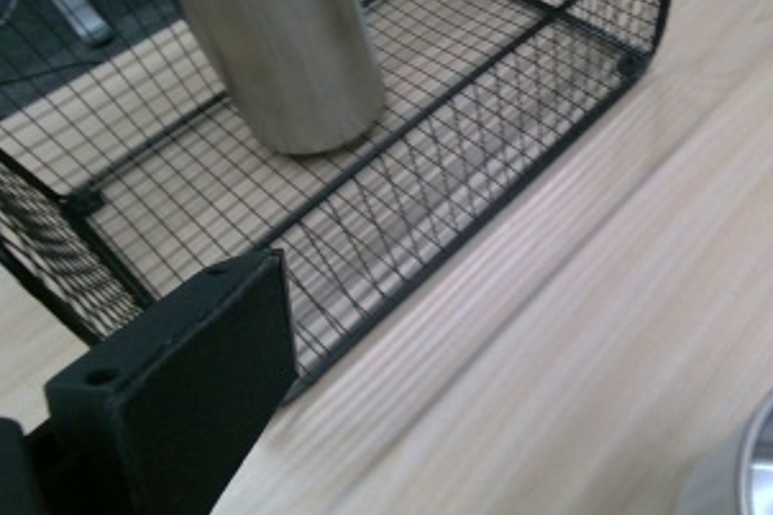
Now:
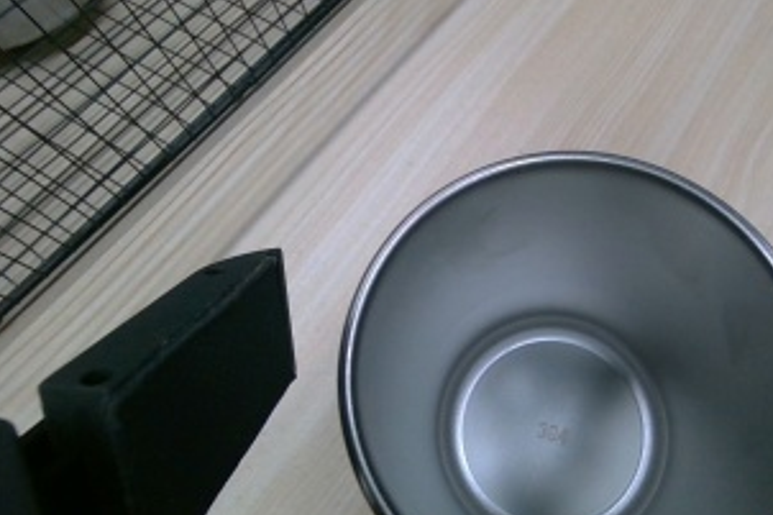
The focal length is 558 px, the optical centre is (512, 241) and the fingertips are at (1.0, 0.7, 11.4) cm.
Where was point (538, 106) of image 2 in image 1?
[748, 254]
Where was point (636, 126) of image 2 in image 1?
out of view
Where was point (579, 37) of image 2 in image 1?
out of view
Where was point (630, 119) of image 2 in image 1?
out of view
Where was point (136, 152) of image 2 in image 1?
[402, 266]
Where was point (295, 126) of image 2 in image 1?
[539, 244]
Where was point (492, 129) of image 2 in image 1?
[708, 269]
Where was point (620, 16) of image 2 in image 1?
out of view
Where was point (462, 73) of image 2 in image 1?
[680, 213]
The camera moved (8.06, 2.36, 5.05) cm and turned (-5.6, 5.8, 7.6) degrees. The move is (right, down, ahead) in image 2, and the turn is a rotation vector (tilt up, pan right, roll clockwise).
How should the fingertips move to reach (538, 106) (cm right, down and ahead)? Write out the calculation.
Same point in image 1: (748, 254)
Lens distortion: small
Without the rotation = (748, 254) rotated by (5.6, -5.8, -7.6) degrees = (681, 173)
Shift in x = 681 - 538 = 143 px
Pixels from centre = 681 - 512 = 169 px
Depth = (focal length * move right - pixels from centre * move ahead) / shift = (558 * 8.06 - 169 * 5.05) / 143 = (4497.48 - 853.45) / 143 = 3644.03 / 143 = 25.5 cm
Right of the camera = (x - centre x) * depth / focal length = (538 - 512) * 25.5 / 558 = 1.2 cm
Down from the camera = (y - centre y) * depth / focal length = (106 - 241) * 25.5 / 558 = -6.2 cm
Offset = (right, down, depth) - fingertips = (1.2, -6.2, 25.5) - (1.0, 0.7, 11.4) = (0.2, -6.9, 14.1) cm
Would closing now pinch that exact spot? no
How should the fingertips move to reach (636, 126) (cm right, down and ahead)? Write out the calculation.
Same point in image 1: out of view, so can't triangulate
Depth: about 24.7 cm
Right of the camera = (x - centre x) * depth / focal length = (636 - 512) * 24.7 / 558 = 5.5 cm
Down from the camera = (y - centre y) * depth / focal length = (126 - 241) * 24.7 / 558 = -5.1 cm
Offset = (right, down, depth) - fingertips = (5.5, -5.1, 24.7) - (1.0, 0.7, 11.4) = (4.5, -5.8, 13.3) cm
Would closing now pinch that exact spot? no
